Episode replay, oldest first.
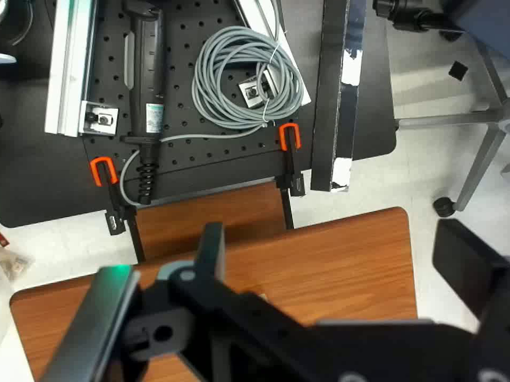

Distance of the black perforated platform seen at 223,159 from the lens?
56.2 centimeters
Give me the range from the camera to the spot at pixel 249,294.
9.7 centimeters
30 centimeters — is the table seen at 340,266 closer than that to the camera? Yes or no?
no
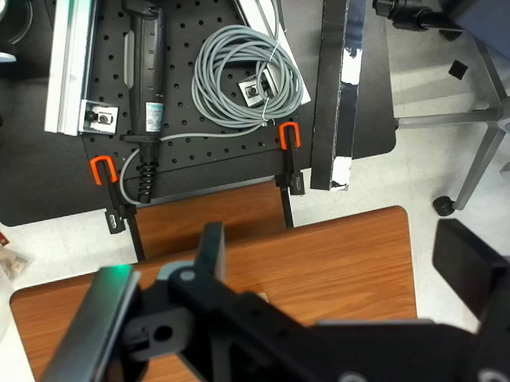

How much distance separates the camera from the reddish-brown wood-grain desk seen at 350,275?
61.5 centimeters
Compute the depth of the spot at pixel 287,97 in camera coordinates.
54.9 centimeters
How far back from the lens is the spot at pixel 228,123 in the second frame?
53.7 centimeters
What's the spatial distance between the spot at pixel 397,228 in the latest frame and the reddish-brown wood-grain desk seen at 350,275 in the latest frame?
10.7 centimeters
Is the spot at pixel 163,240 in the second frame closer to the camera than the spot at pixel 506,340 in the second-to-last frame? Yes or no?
no
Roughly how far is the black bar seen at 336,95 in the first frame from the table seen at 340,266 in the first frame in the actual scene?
26.1 centimeters
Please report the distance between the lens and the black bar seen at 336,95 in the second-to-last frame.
55.0 centimeters
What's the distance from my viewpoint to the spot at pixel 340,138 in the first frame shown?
56.2 centimeters
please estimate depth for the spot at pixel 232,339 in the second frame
8.9 centimeters
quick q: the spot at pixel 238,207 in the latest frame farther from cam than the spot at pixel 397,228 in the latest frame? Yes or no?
yes
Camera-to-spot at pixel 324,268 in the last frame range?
60.6 centimeters
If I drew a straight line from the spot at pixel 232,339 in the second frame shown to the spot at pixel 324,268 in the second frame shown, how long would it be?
53.7 centimeters
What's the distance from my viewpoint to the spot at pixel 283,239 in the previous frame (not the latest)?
58.8 centimeters
